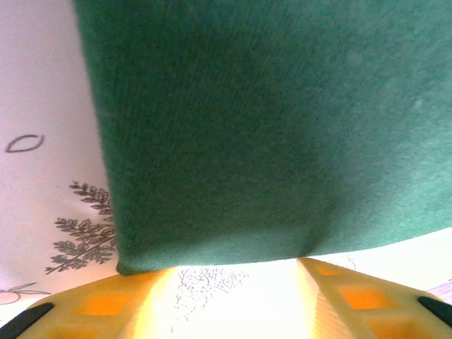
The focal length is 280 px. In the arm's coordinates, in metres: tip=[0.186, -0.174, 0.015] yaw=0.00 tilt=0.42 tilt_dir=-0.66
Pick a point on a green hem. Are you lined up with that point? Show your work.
Green hem: at (233, 244)
Where the gripper would land: (229, 260)
Gap right in the picture ~ 0.001 m
Gap up in the picture ~ 0.011 m
Picture right, in the arm's axes = (cos(yaw), sin(yaw)) = (cos(0.00), sin(0.00)) = (1.000, 0.000)
Picture up, in the arm's axes = (-sin(yaw), cos(yaw)) = (0.000, 1.000)
Move = gap right * picture right + gap up * picture up = 0.001 * (1.000, 0.000) + 0.011 * (0.000, 1.000) = (0.001, 0.011) m
New position = tip + move = (0.186, -0.174) + (0.001, 0.011) = (0.187, -0.163) m
Distance to move = sqrt(0.001**2 + 0.011**2) = 0.011 m
Lined up (within 0.02 m)? 0.011 < 0.02, so yes
